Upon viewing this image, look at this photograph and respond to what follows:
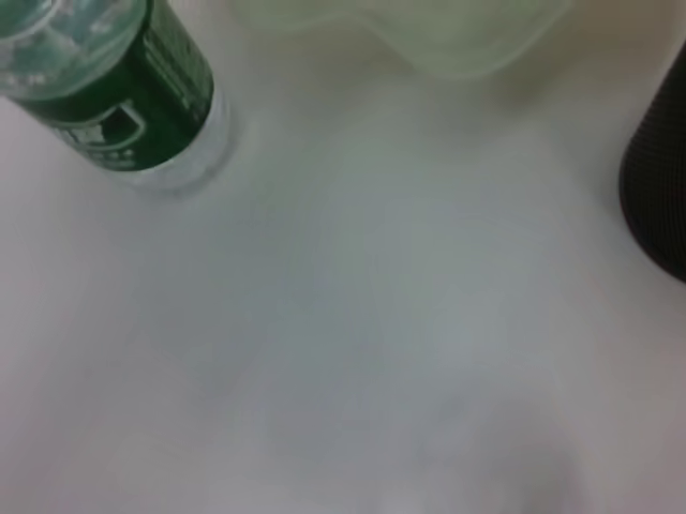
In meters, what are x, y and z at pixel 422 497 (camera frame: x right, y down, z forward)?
(0.025, 0.081, 0.221)

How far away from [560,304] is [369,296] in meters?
0.07

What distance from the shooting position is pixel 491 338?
0.760 feet

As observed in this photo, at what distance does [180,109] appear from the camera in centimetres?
22.2

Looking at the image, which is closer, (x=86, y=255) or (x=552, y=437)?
(x=552, y=437)

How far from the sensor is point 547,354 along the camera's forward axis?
0.23 m

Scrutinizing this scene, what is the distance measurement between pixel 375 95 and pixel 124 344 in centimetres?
14.0

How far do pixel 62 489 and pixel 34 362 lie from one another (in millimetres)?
51

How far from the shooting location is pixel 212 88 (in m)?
0.24

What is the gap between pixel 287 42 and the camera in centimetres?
27.8

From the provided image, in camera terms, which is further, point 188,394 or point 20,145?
point 20,145

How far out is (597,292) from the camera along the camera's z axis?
23.0 cm

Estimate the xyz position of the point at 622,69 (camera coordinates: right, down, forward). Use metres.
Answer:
(0.104, -0.073, 0.251)

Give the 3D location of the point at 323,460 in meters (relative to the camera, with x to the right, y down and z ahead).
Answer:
(-0.009, 0.071, 0.229)

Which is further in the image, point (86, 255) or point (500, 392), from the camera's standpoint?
point (86, 255)

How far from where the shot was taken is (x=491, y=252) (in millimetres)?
240

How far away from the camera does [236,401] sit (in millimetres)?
240

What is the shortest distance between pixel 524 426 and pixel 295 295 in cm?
9.5

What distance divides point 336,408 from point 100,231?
0.402 ft

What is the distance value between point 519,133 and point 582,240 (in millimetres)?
48

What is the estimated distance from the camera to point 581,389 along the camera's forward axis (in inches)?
8.75
